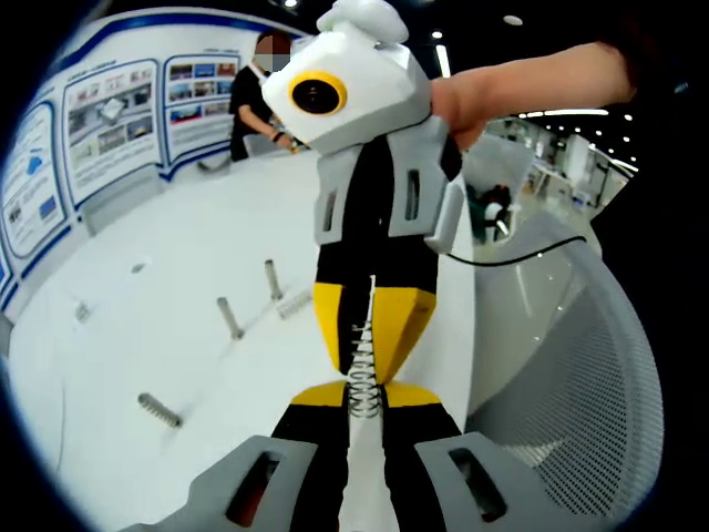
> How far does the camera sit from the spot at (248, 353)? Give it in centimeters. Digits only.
22.6
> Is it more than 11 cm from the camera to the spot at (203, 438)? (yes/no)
Yes
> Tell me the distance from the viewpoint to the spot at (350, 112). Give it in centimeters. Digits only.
9.2
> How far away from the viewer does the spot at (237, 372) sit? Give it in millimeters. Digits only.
205
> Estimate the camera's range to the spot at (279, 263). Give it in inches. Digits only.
14.1
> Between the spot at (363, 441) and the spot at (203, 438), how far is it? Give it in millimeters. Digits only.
151
